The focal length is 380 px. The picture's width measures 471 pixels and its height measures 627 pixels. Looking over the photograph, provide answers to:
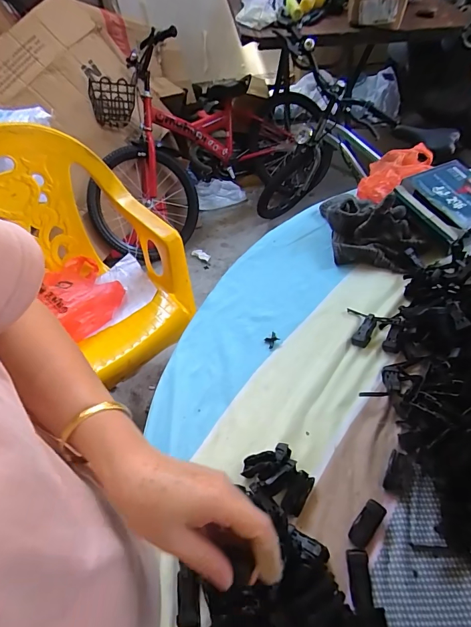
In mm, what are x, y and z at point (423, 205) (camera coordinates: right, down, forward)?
(303, -174, 618)

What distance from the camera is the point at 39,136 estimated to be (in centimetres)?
104.8

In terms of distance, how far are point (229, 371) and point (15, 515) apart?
1.216 feet

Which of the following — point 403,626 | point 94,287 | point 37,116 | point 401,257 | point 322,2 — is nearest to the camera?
point 403,626

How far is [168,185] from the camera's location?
1890 millimetres

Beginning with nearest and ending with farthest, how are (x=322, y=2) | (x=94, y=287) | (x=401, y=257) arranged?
(x=401, y=257), (x=94, y=287), (x=322, y=2)

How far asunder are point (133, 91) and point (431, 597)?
1902 millimetres

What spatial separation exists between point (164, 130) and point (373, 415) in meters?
1.795

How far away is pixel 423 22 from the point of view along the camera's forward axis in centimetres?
162.0

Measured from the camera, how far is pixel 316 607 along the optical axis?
1.128ft

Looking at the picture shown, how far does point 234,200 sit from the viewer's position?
2.159 metres

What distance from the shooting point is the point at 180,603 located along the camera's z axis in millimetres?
368

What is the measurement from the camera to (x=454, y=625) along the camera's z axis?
14.15 inches

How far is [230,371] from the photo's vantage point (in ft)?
1.729

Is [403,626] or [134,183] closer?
[403,626]

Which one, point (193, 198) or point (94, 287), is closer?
point (94, 287)

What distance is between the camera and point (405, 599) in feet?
1.220

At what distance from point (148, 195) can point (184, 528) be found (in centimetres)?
176.2

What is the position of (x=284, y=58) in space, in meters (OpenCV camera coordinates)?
(0.265, -1.376, 2.063)

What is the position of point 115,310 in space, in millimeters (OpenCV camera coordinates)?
(-361, -9, 1151)

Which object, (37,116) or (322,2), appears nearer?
(37,116)

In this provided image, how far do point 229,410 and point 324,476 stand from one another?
13.6 cm

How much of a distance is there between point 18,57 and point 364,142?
153.4 cm
